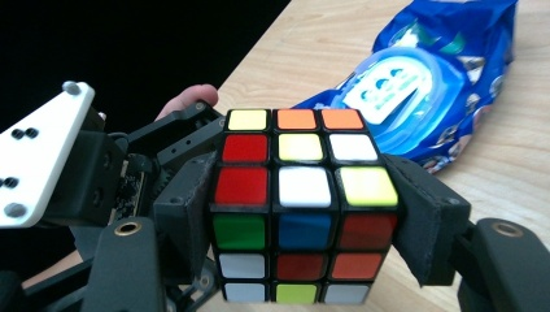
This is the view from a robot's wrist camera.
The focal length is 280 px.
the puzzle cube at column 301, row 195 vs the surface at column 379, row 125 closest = puzzle cube at column 301, row 195
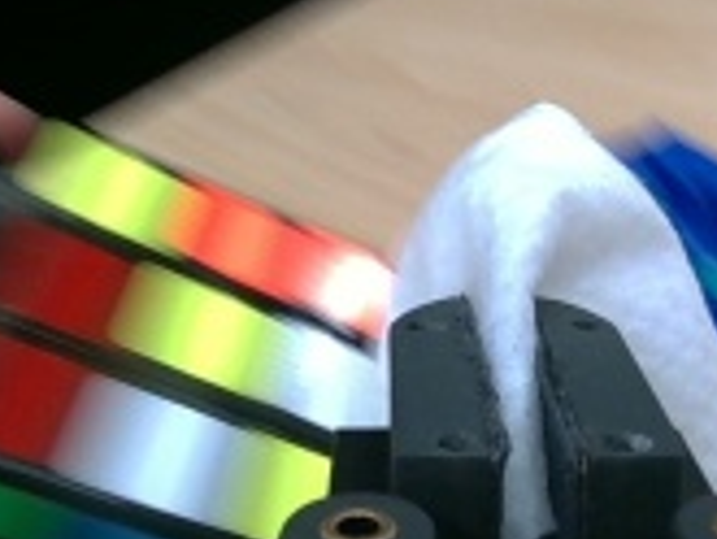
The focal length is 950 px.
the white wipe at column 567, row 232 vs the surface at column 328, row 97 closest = white wipe at column 567, row 232
